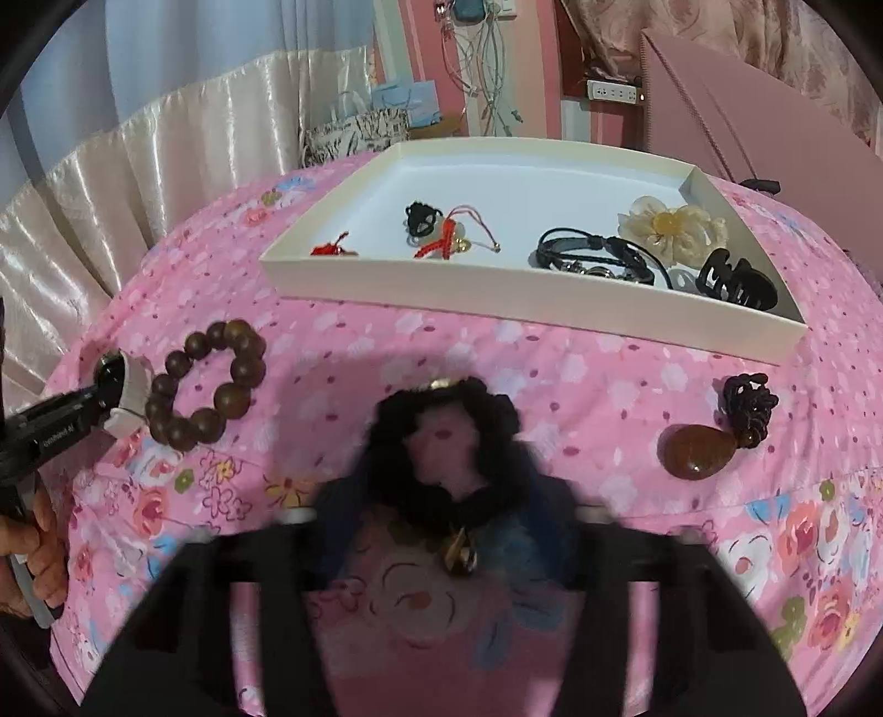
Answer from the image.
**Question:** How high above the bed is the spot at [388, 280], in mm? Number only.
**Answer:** 19

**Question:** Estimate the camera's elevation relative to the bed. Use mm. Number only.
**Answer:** 118

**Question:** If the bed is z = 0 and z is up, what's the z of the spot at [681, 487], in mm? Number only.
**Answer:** 0

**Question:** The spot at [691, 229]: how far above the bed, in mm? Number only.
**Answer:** 28

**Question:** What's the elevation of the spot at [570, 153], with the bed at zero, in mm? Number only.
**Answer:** 30

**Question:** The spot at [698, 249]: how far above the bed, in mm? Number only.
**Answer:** 22

